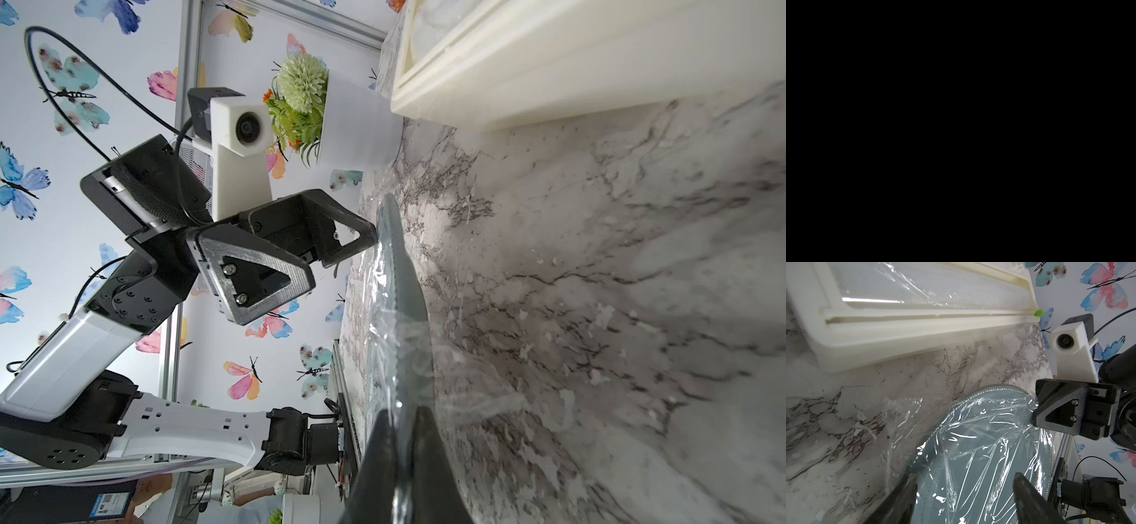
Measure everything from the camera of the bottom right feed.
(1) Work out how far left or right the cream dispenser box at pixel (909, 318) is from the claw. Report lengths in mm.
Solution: 37 left
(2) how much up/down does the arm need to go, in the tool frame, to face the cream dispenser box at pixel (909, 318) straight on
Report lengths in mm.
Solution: 86 up
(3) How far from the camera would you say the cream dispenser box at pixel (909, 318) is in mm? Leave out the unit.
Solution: 104
